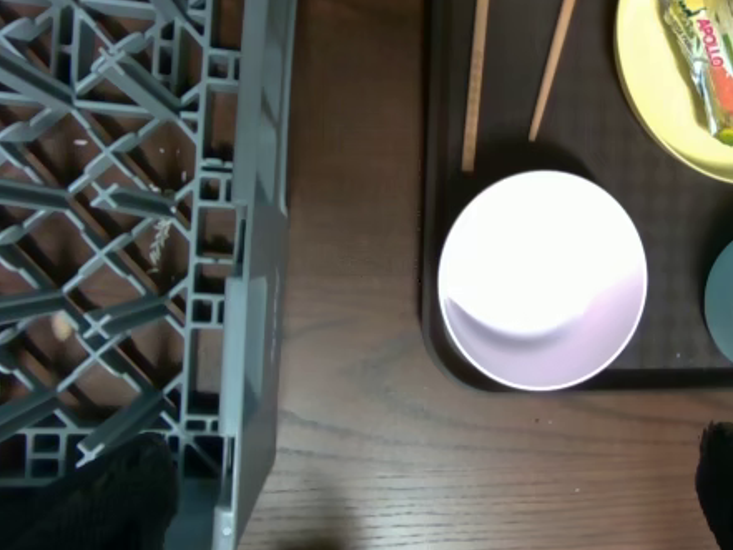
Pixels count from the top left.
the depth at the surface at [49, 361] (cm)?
~31.9cm
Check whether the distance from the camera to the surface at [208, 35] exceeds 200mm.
yep
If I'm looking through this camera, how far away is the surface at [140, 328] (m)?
~0.321m
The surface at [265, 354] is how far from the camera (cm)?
~27.7cm
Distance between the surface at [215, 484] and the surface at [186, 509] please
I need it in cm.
~4.6cm
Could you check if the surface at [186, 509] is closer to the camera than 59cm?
yep
